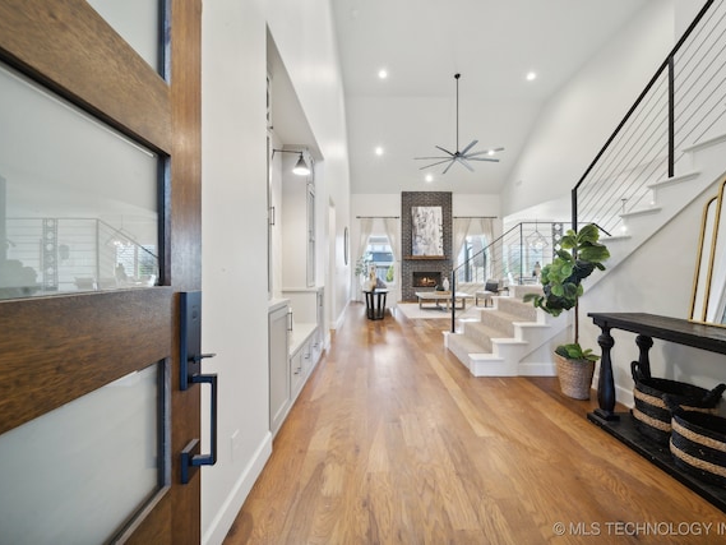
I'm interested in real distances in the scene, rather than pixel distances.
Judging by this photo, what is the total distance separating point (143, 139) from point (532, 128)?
9.51 m

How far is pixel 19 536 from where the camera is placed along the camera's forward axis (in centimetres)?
43

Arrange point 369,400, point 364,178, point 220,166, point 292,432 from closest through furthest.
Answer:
point 220,166, point 292,432, point 369,400, point 364,178

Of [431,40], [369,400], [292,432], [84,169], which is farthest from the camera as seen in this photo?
[431,40]

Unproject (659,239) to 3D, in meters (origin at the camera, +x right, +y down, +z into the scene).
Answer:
(2.13, -0.24, 2.12)

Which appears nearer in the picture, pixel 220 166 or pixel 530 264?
pixel 220 166

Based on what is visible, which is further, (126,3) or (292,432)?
(292,432)

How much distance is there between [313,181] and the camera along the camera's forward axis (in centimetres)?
397

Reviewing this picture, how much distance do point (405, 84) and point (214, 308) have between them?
295 inches

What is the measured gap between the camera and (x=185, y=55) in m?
0.72

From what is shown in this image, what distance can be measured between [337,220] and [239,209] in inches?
191

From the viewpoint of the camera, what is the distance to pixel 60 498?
0.49 meters

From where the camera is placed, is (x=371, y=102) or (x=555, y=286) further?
(x=371, y=102)

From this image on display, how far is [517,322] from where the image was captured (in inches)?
127

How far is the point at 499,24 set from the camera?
542cm

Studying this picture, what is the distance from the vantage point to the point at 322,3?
3.81 m

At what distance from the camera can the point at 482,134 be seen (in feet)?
26.8

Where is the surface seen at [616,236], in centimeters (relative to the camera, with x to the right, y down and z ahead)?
(204, -29, 238)

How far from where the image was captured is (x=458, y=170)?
8926mm

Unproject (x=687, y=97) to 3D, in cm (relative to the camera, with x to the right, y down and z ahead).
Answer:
(427, -229, 387)

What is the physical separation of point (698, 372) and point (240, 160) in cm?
292

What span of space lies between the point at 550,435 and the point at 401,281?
25.0 feet

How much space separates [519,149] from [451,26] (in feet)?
13.7
